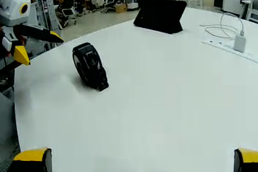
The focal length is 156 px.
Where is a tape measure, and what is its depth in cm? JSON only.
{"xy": [89, 65], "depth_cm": 30.6}
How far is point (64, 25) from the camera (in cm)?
409.6
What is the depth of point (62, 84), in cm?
35.1
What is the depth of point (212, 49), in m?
0.44
